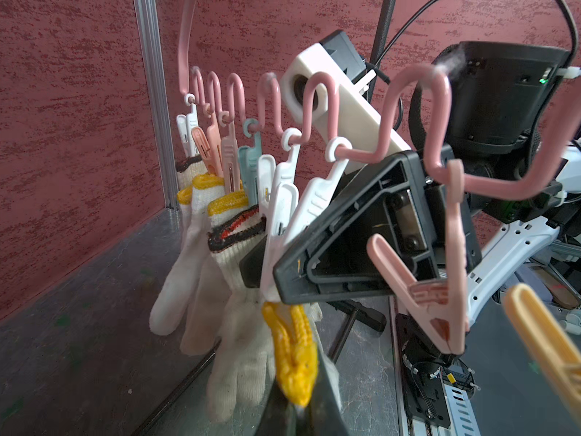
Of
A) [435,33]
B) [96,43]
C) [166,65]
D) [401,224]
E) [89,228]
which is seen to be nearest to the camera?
[401,224]

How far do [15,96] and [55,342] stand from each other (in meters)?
0.394

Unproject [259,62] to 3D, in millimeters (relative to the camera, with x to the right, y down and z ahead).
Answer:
(-75, -356, 600)

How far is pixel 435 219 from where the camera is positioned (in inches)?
4.79

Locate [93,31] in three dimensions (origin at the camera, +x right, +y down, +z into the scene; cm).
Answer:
(-40.2, -35.8, 51.6)

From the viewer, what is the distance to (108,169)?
61.5 cm

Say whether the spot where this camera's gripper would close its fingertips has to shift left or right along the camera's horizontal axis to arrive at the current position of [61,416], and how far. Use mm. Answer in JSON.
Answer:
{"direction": "left", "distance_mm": 329}

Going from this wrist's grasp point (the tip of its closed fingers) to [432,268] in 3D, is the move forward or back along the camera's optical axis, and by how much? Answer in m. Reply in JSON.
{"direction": "forward", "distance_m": 0.023}

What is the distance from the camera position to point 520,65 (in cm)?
13.5

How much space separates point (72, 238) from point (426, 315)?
72.1cm

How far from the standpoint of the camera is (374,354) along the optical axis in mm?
487

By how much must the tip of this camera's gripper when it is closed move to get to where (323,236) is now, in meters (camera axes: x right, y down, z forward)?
(0.011, -0.042, 0.012)

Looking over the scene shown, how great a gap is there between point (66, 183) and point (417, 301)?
68.1cm

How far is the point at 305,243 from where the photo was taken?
101 millimetres

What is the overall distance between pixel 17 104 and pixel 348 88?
0.576 metres

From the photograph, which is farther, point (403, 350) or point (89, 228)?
point (89, 228)

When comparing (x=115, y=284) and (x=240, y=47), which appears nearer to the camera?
(x=115, y=284)

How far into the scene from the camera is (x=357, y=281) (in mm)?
111

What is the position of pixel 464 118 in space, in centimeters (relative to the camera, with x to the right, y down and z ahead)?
(11.8, -6.3, 15.9)

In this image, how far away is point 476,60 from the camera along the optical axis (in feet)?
0.481

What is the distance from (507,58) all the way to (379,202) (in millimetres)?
116

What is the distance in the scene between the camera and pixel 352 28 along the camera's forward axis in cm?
51.9

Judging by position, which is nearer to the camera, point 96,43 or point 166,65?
point 96,43

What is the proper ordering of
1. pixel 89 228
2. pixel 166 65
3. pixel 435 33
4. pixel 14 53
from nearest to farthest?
pixel 14 53 < pixel 435 33 < pixel 89 228 < pixel 166 65

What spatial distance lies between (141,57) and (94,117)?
200 mm

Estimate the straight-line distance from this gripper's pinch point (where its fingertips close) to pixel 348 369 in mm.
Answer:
437

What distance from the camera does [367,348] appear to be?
49.8cm
